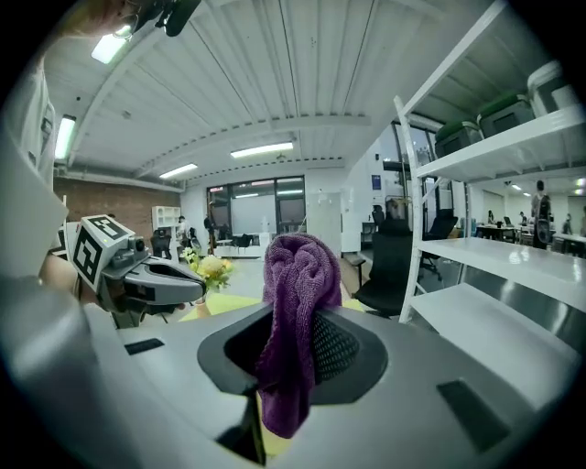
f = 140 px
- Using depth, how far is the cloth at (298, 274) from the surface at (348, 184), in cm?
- about 425 centimeters
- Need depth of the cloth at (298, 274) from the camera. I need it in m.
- about 0.10 meters
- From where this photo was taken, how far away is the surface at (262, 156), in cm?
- about 332 centimeters
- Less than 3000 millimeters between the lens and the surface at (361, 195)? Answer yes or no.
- no
